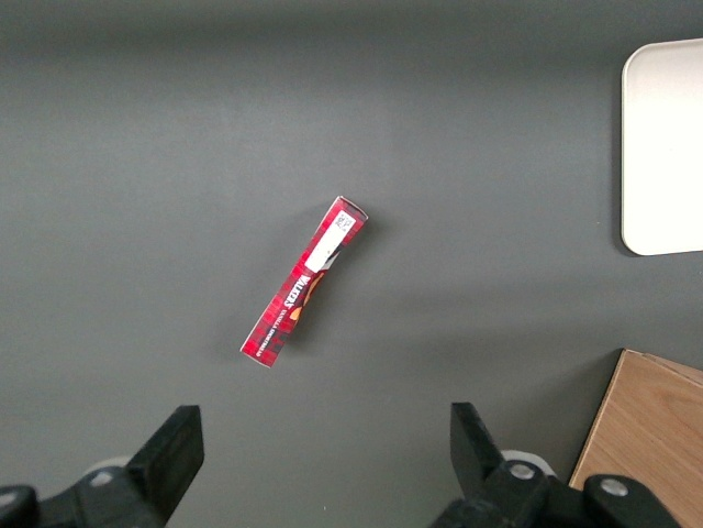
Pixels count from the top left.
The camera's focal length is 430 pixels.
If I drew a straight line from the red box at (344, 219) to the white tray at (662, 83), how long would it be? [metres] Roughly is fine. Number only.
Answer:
0.44
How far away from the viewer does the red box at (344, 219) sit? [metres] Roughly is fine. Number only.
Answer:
0.47
